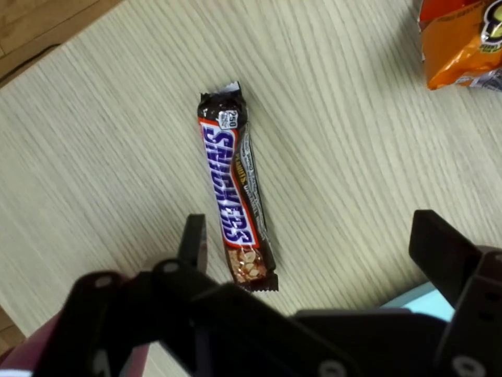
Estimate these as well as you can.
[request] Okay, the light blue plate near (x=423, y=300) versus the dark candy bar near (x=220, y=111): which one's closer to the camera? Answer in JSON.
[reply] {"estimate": "dark candy bar"}
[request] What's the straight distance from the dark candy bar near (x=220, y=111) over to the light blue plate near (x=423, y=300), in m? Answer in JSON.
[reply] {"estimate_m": 0.189}
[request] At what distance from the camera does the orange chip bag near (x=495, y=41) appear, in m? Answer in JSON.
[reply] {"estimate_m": 0.174}
